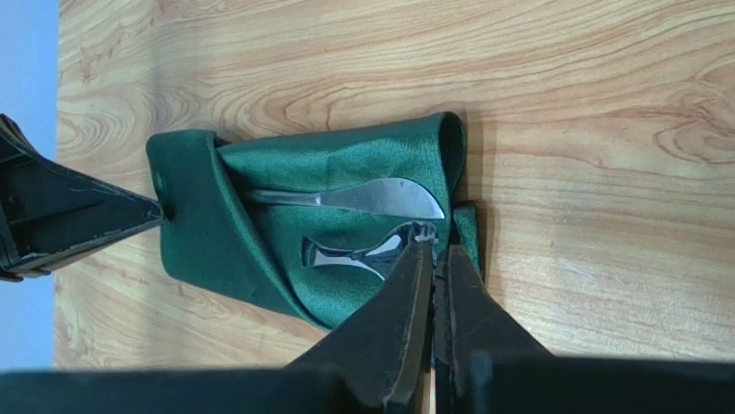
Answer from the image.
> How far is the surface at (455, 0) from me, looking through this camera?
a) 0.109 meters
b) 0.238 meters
b
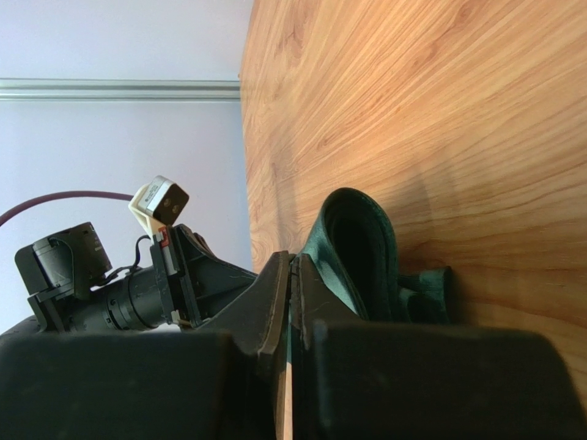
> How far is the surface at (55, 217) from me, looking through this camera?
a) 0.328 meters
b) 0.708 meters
b
